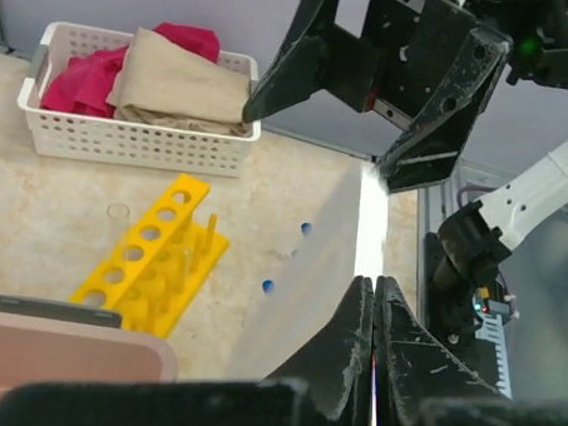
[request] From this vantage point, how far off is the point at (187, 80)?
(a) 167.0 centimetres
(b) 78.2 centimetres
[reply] b
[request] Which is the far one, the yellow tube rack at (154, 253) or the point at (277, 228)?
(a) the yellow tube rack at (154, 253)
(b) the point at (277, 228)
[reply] b
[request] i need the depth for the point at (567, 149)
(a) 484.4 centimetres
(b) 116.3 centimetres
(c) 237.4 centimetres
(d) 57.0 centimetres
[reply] d
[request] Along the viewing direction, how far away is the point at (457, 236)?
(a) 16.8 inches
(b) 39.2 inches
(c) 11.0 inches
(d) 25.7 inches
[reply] d
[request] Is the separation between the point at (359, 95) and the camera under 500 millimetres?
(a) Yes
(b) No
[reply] a
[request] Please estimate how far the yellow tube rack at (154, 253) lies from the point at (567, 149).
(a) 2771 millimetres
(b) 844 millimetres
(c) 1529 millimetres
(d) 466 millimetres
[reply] d
